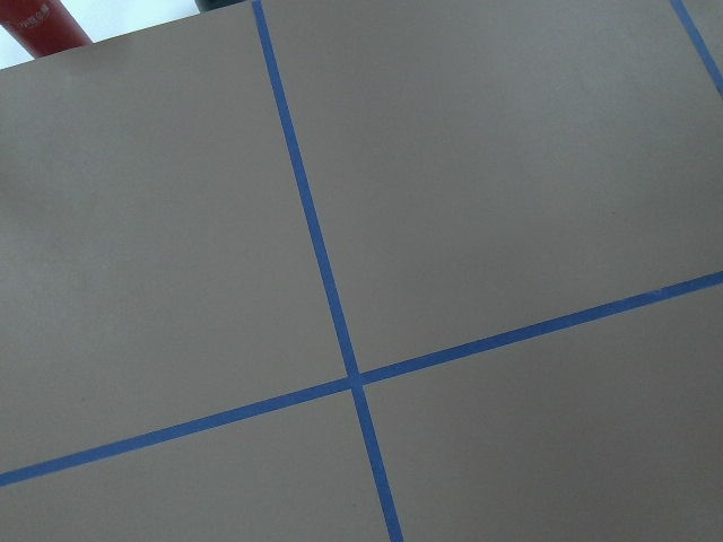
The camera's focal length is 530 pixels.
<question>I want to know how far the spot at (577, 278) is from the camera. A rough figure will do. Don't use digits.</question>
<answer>forty-five centimetres</answer>
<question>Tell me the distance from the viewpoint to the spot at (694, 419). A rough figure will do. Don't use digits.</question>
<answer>forty-one centimetres</answer>
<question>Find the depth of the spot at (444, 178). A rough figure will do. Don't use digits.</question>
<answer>forty-eight centimetres</answer>
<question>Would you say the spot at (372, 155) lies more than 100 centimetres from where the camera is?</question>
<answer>no</answer>
